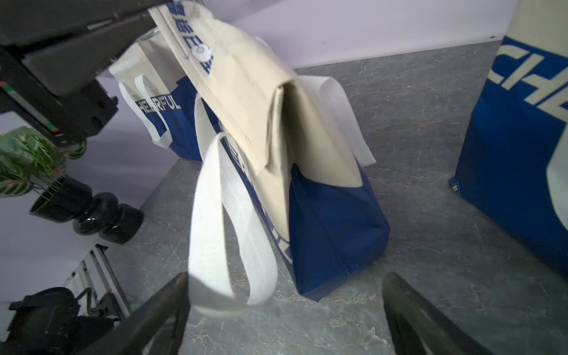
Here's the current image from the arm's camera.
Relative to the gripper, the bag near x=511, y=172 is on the right.
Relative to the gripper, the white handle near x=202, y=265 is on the left.
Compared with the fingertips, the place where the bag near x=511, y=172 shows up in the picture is higher.
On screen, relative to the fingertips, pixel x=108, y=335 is lower.
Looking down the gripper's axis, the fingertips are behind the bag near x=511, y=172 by 9.1 cm.
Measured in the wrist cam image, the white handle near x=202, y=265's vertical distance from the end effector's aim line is 1.4 cm up.
